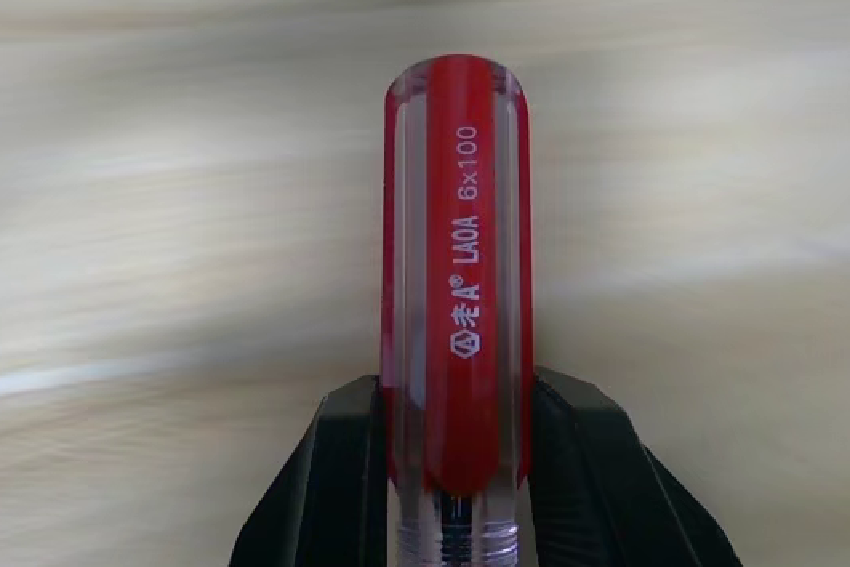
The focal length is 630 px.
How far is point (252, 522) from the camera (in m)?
0.07
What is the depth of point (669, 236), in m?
0.12
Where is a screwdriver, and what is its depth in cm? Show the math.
Pixel: (457, 333)
Opposite edges: (381, 386), (532, 385)
Size in pixels = sqrt((532 - 381)**2 + (386 - 385)**2) = 151 px
True size ~ 2.2 cm
Distance from the camera = focal length * true size / size in pixels = 630 * 2.2 / 151 = 9.2 cm
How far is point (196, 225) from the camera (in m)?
0.11
